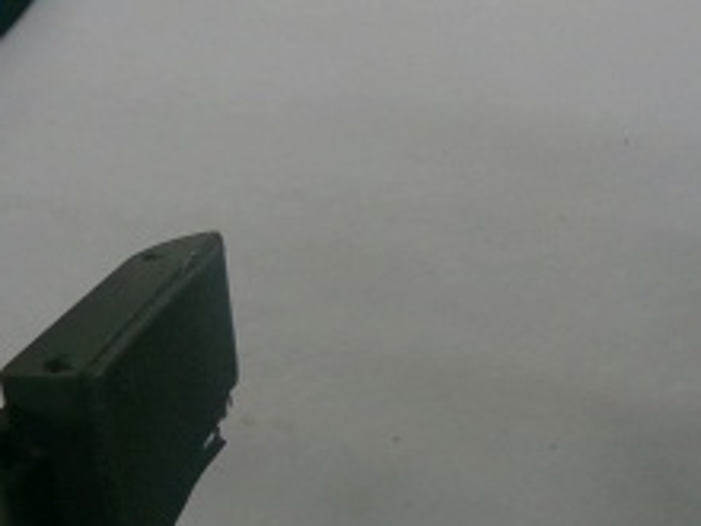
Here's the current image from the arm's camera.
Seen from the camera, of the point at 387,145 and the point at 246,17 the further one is the point at 246,17.
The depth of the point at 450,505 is 11.9cm.
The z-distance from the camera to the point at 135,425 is 7.4cm.
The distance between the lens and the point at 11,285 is 15.4cm.
